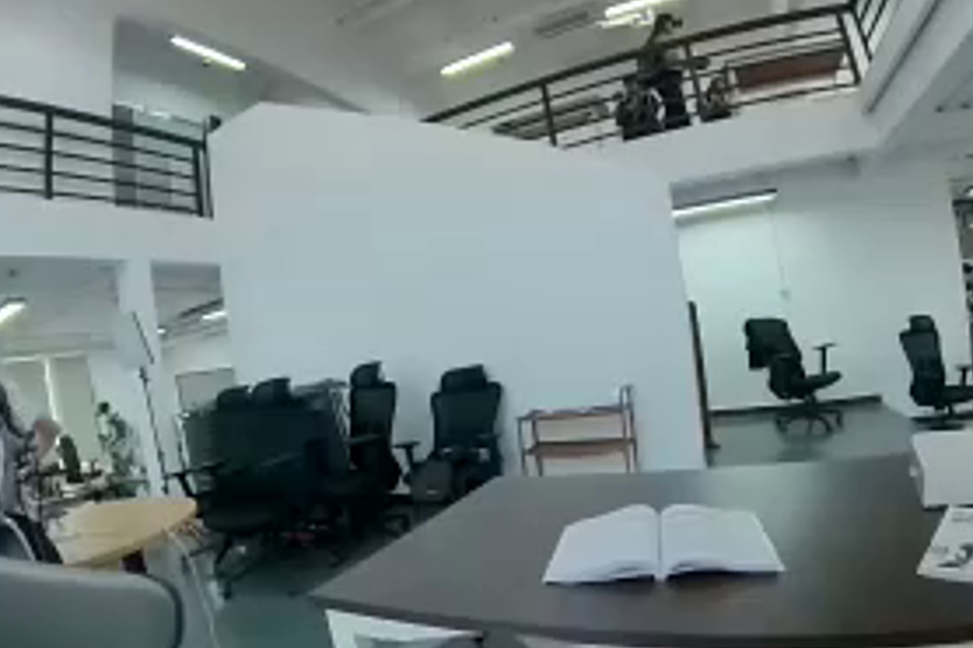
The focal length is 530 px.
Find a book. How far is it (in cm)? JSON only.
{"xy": [687, 537], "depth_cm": 85.5}
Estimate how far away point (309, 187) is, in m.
4.30
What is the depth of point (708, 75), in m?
4.48
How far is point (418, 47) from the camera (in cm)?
802.3
